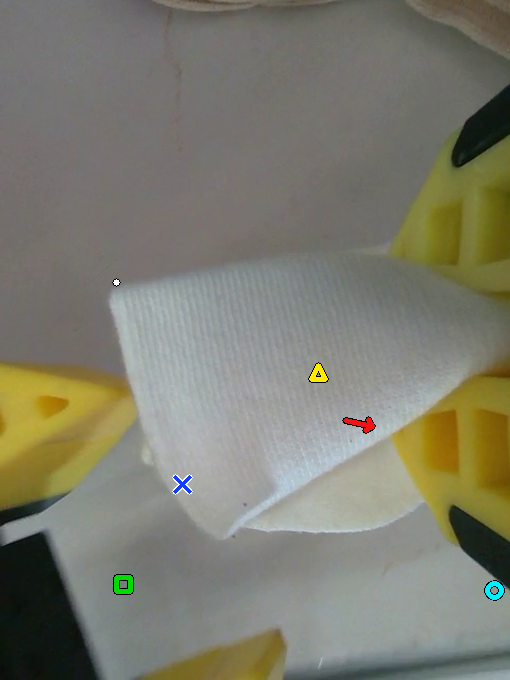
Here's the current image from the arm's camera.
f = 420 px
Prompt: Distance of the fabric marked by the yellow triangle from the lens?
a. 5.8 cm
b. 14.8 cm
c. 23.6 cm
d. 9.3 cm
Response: a

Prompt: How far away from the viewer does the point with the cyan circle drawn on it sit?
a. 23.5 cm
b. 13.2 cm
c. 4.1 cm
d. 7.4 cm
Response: a

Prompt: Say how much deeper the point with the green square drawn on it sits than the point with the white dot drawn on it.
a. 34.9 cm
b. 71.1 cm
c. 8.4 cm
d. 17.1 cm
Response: c

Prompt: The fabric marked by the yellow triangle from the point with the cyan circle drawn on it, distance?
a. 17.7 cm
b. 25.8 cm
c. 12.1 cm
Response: b

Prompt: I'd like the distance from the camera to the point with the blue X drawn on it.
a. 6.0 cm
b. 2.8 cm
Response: a

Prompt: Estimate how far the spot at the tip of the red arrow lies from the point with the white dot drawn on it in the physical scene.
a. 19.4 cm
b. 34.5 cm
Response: a

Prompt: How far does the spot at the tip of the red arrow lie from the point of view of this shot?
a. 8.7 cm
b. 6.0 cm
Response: b

